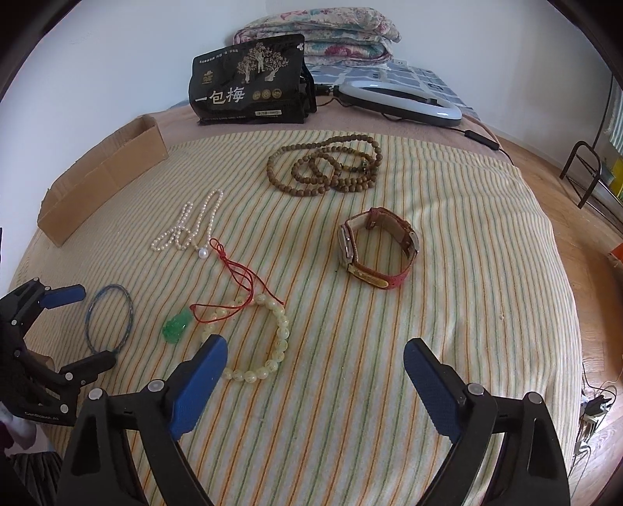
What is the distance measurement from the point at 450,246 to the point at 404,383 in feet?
0.39

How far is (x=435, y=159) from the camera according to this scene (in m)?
0.25

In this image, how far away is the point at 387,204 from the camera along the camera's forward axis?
0.20 m

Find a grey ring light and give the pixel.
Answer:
(401, 101)

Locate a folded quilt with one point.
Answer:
[322, 35]

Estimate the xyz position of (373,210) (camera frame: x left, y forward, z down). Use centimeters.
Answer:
(-4.5, 17.1, -4.5)

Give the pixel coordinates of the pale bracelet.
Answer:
(269,338)

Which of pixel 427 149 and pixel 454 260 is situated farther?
pixel 427 149

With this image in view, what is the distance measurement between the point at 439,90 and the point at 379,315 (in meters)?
0.89

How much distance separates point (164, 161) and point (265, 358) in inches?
13.53

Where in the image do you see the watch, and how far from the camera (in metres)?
(379, 247), 0.177 metres

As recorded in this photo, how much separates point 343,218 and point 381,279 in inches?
2.71

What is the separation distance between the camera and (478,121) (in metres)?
0.36

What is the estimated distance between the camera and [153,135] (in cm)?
25.8

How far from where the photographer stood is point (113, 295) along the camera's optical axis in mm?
166

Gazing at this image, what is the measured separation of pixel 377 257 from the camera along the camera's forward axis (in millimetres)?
174

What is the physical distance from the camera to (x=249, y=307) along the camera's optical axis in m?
0.16

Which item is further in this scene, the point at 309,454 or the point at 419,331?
the point at 419,331

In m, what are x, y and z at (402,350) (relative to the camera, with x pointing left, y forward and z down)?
(-0.055, 0.135, 0.050)

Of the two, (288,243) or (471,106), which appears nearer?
(288,243)

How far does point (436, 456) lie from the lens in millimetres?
93
